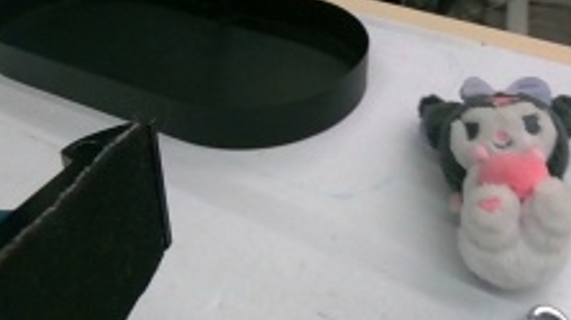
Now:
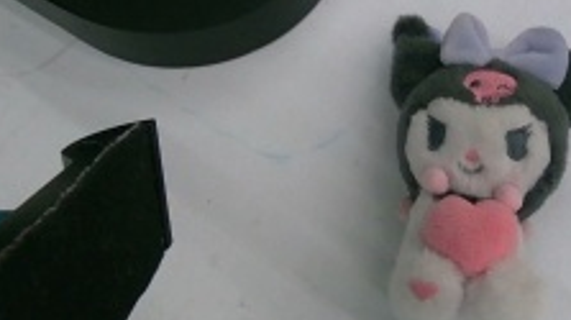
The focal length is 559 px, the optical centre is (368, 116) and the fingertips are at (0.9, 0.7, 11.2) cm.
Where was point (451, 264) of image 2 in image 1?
[506, 187]
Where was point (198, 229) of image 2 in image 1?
[285, 245]
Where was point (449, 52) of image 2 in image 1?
[466, 91]
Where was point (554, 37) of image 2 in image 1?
[538, 81]
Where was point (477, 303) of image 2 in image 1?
[533, 209]
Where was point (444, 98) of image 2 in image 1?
[472, 108]
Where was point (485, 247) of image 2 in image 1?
[529, 173]
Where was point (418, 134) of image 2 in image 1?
[458, 133]
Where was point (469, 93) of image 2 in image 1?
[489, 103]
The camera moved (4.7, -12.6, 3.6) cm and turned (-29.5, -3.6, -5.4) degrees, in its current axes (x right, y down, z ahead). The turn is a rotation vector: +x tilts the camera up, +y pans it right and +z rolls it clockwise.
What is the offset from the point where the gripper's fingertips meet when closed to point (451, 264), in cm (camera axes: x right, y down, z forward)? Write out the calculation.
Same point in image 1: (506, 187)
Lens distortion: small
With the camera's turn undone = (506, 187) rotated by (29.5, 3.6, 5.4) degrees = (562, -98)
Parallax in y = -98 - 264 = -362 px
Pixels from centre = -98 - 116 = -214 px
Depth = (focal length * move down - pixels from centre * move ahead) / parallax = (559 * (-12.6) - (-214) * 3.6) / (-362) = (-7043.4 - (-770.4)) / (-362) = -6273 / (-362) = 17.3 cm
Right of the camera = (x - centre x) * depth / focal length = (451 - 368) * 17.3 / 559 = 2.6 cm
Down from the camera = (y - centre y) * depth / focal length = (264 - 116) * 17.3 / 559 = 4.6 cm
From the fingertips = (right, down, depth) - fingertips = (2.6, 4.6, 17.3) - (0.9, 0.7, 11.2) = (1.7, 3.9, 6.1) cm
Between the fingers? no
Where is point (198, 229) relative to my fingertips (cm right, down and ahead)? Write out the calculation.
Same point in image 1: (285, 245)
Lens distortion: small
With the camera's turn undone = (285, 245) rotated by (29.5, 3.6, 5.4) degrees = (322, -56)
Parallax in y = -56 - 229 = -285 px
Pixels from centre = -56 - 116 = -172 px
Depth = (focal length * move down - pixels from centre * move ahead) / parallax = (559 * (-12.6) - (-172) * 3.6) / (-285) = (-7043.4 - (-619.2)) / (-285) = -6424.2 / (-285) = 22.5 cm
Right of the camera = (x - centre x) * depth / focal length = (198 - 368) * 22.5 / 559 = -6.8 cm
Down from the camera = (y - centre y) * depth / focal length = (229 - 116) * 22.5 / 559 = 4.5 cm
From the fingertips = (right, down, depth) - fingertips = (-6.8, 4.5, 22.5) - (0.9, 0.7, 11.2) = (-7.7, 3.8, 11.3) cm
Between the fingers? no
